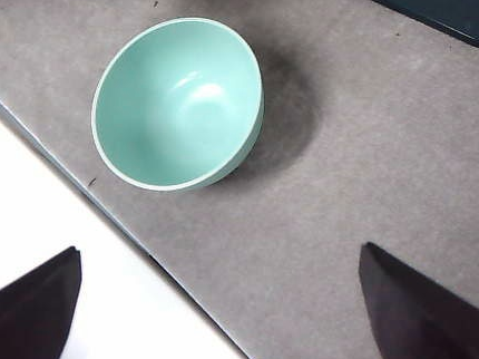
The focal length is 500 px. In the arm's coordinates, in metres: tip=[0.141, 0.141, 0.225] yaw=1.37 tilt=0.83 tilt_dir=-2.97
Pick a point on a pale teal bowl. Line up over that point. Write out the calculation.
Pale teal bowl: pixel (178, 103)
Spot straight below the gripper: (348, 311)
Gap right in the picture: about -0.112 m
Gap up in the picture: about 0.152 m
Picture right, in the arm's axes = (cos(yaw), sin(yaw)) = (cos(1.37), sin(1.37)) = (0.199, 0.980)
Picture up, in the arm's axes = (-sin(yaw), cos(yaw)) = (-0.980, 0.199)
Move = gap right * picture right + gap up * picture up = -0.112 * (0.199, 0.980) + 0.152 * (-0.980, 0.199) = (-0.171, -0.080) m
New position = tip + move = (0.141, 0.141) + (-0.171, -0.080) = (-0.030, 0.061) m
Distance to move = sqrt((-0.171)^2 + (-0.080)^2) = 0.189 m
Lined up to begin with (within 0.02 m)? 0.189 >= 0.02, so no
